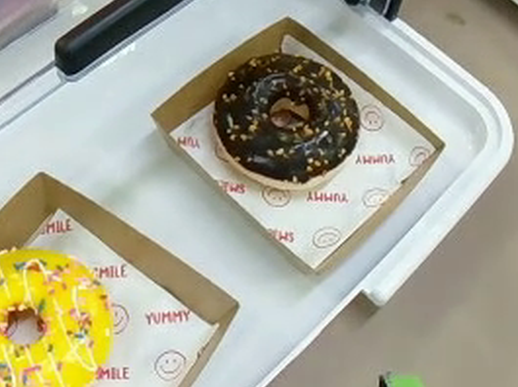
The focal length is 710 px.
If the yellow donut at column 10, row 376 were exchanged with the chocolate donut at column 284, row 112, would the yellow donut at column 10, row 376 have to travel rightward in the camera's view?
yes

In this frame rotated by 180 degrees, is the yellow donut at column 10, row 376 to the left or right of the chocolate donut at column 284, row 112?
right

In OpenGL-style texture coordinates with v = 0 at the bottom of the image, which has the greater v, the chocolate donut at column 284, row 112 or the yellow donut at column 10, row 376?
the chocolate donut

